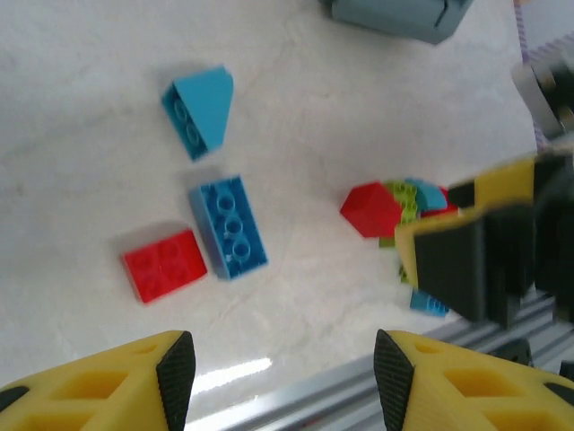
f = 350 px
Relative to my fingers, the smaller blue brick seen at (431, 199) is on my right.
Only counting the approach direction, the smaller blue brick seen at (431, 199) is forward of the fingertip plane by 10 inches.
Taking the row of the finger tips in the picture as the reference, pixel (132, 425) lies below it.
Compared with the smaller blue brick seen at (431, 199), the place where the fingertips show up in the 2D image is lower.
